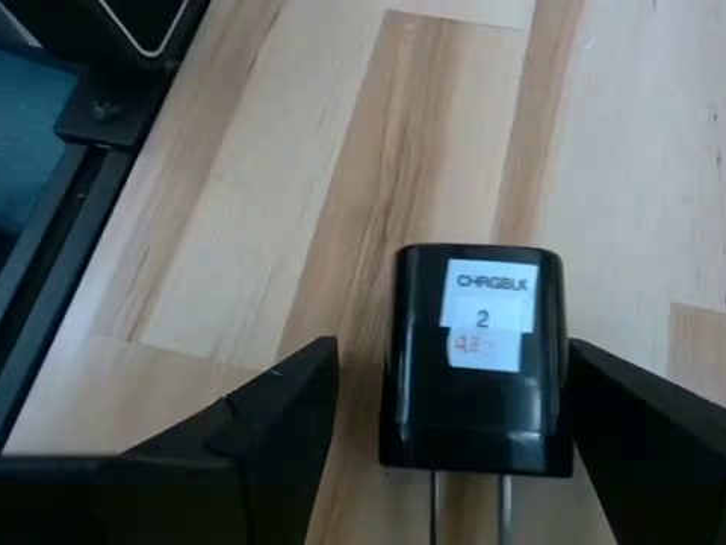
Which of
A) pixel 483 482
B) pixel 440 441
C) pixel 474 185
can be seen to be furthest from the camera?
pixel 474 185

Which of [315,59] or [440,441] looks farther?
[315,59]

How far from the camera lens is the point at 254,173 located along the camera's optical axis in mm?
128

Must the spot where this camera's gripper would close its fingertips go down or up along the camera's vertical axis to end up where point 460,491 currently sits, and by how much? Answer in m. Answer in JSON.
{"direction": "down", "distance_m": 0.026}

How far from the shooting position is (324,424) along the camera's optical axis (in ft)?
0.307

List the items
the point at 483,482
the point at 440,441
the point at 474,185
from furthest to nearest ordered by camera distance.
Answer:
the point at 474,185
the point at 483,482
the point at 440,441

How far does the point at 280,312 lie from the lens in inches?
4.56

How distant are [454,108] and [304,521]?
0.333 feet

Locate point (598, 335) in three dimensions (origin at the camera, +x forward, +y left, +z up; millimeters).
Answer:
(105, -52, -14)

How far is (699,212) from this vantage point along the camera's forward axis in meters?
0.110

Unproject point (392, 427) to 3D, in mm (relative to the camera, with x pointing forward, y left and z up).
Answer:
(76, -5, -24)

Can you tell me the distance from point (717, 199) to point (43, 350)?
0.537 feet

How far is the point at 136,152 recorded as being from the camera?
0.135 m

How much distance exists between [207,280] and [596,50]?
11.8cm

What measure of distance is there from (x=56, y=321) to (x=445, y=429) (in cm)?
9.8

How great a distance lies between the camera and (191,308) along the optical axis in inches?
4.68

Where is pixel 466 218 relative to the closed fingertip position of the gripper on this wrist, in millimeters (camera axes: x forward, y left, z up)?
(9, -5, 32)

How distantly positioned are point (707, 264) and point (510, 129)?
57 millimetres

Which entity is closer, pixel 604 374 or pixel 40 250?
pixel 604 374

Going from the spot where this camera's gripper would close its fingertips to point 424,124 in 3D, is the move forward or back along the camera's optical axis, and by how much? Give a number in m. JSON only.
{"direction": "forward", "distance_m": 0.019}

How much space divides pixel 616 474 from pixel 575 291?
0.138ft

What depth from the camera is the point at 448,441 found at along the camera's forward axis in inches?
2.88

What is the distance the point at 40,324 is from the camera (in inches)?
4.77

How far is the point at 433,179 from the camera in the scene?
0.122 m

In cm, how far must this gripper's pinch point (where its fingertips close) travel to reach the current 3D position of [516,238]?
3.2

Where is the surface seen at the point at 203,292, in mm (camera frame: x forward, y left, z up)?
(120, 37, -5)

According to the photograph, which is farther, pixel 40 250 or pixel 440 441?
pixel 40 250
